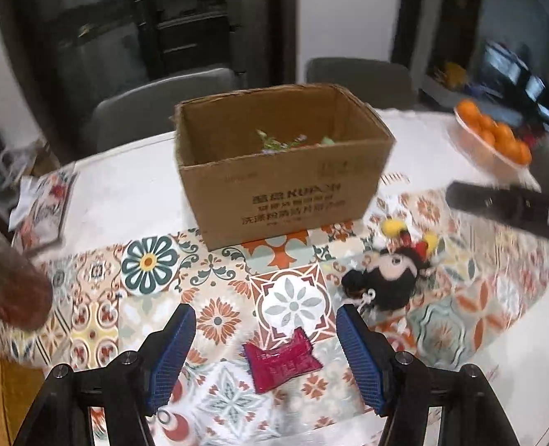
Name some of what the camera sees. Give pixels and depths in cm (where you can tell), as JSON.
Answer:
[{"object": "Mickey plush", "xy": [389, 276], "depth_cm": 25.3}, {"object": "printed cushion", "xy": [46, 210]}, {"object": "cardboard box", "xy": [281, 193], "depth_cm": 27.3}]

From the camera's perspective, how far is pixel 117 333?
260 millimetres

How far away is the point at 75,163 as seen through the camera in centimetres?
45.0

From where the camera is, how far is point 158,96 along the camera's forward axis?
49.5 cm

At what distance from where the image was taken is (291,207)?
30.0cm

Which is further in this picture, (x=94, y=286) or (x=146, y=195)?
(x=146, y=195)

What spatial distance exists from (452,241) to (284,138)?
322mm

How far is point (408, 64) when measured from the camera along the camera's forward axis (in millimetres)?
2217

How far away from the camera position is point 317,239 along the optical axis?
348 mm

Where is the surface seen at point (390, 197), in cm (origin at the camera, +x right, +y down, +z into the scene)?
(19.7, -4.6, 39.8)

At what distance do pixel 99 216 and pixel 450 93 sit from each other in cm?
277.3

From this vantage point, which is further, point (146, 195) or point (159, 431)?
point (146, 195)

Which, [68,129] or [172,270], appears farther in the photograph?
[68,129]

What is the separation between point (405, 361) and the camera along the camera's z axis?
2.80 inches

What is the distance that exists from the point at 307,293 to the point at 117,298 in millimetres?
258

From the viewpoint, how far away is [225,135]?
35.3 cm

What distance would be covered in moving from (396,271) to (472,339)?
0.180 m

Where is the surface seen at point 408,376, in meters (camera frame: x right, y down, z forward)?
(0.045, 0.049, 0.064)
